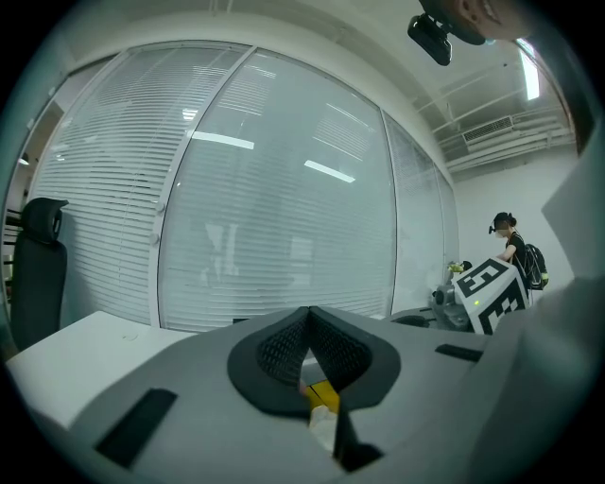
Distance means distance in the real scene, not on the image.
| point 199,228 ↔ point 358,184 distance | 69.7 centimetres |
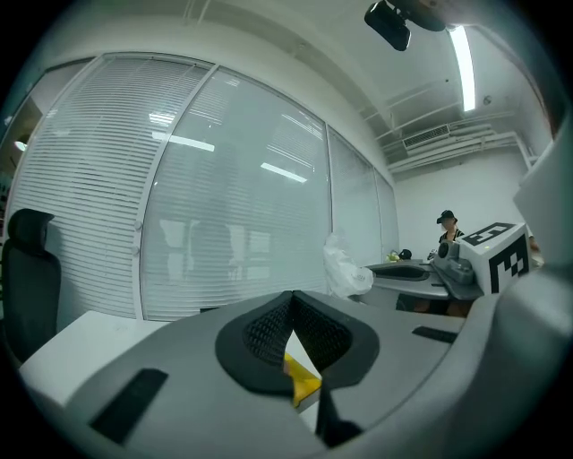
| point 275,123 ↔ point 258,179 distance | 47.1 centimetres |
